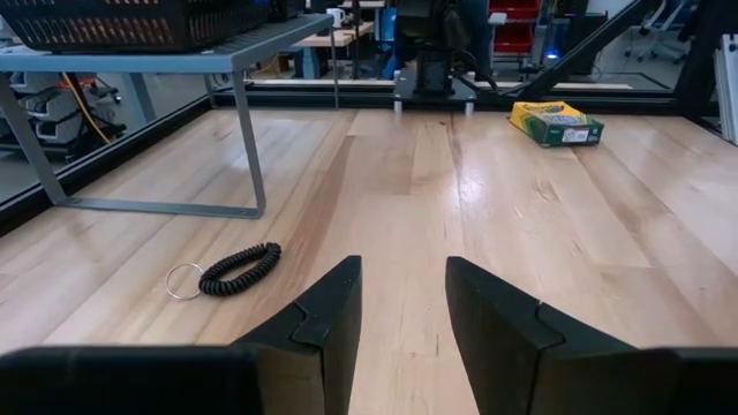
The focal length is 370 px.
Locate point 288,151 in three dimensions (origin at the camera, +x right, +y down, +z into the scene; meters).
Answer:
(-0.102, -0.073, 0.458)

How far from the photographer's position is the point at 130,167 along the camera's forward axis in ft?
1.41

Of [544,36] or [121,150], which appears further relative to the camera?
[544,36]

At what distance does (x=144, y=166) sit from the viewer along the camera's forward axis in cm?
43.2

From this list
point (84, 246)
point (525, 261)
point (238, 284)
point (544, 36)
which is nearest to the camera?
point (238, 284)

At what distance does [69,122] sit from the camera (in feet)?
7.51

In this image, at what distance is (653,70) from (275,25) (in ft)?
13.78

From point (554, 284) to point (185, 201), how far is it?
0.33 meters

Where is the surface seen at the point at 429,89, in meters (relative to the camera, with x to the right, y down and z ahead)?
(0.087, -0.185, 0.568)

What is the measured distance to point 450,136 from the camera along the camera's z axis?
0.48 m

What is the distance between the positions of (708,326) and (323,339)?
0.27 metres

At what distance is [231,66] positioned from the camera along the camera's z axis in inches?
10.32

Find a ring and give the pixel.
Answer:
(227, 271)

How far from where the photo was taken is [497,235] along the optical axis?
0.991 feet

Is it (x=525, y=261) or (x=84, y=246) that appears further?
(x=84, y=246)

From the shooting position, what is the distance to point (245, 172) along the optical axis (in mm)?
411

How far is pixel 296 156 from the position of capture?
0.44 meters

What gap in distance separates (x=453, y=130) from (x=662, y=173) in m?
0.24
